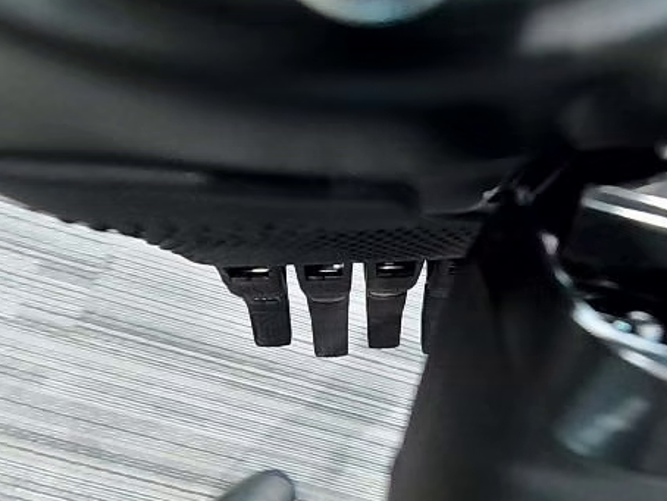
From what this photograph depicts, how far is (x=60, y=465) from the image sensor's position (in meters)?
0.571

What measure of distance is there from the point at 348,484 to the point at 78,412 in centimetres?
36.5

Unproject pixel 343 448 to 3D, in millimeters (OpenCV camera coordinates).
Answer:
(12, 266, 572)

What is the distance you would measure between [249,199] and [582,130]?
44 millimetres

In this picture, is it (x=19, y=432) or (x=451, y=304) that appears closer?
(x=451, y=304)

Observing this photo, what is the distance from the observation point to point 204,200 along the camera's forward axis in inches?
2.62

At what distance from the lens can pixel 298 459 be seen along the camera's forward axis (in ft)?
1.868

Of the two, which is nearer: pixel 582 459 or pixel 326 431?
pixel 582 459

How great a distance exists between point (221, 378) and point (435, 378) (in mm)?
573

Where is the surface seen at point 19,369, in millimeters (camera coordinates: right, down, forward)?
(-409, 158, 603)

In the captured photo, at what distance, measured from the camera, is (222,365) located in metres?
0.604

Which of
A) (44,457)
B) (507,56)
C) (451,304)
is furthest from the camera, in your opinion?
(44,457)

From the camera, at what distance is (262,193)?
0.065 meters

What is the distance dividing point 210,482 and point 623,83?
63.7cm

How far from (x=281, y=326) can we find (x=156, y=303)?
511 mm

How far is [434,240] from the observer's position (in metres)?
0.083

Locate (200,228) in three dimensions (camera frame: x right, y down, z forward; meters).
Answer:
(-0.022, -0.003, 0.077)

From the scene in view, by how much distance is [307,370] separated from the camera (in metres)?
0.601

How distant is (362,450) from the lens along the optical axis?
0.570 meters

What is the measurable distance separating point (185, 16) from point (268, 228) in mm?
37

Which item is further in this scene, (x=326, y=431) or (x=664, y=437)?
(x=326, y=431)

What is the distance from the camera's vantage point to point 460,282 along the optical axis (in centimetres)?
7.3

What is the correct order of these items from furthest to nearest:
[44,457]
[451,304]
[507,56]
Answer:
[44,457], [451,304], [507,56]
